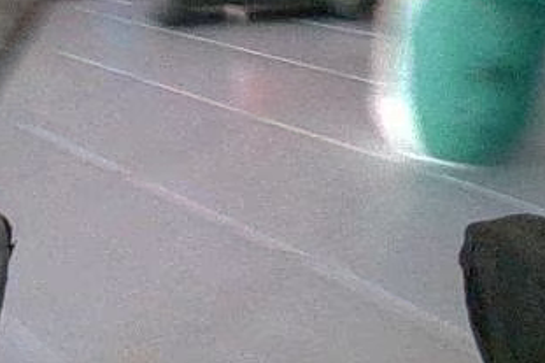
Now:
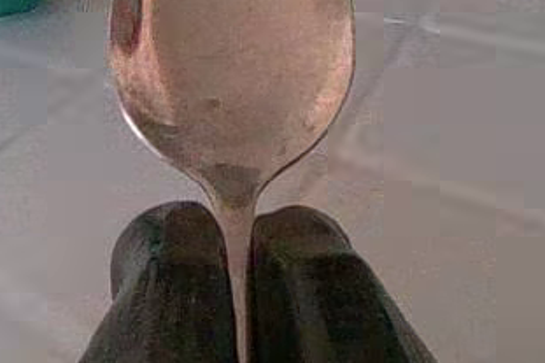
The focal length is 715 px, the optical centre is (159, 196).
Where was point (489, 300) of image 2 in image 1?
out of view
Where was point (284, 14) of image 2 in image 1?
out of view
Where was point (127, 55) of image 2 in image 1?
out of view
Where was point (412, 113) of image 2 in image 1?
out of view
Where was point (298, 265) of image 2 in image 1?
on the gripper
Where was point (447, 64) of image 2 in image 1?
out of view
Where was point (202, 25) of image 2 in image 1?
out of view
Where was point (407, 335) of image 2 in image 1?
on the gripper
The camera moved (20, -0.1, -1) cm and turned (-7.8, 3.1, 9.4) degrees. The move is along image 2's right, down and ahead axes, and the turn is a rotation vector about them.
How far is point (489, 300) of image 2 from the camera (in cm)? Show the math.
In image 1: out of view, so can't triangulate
Estimated depth ≈ 15.8 cm
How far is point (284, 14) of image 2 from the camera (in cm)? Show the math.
In image 1: out of view, so can't triangulate
Estimated depth ≈ 11.6 cm
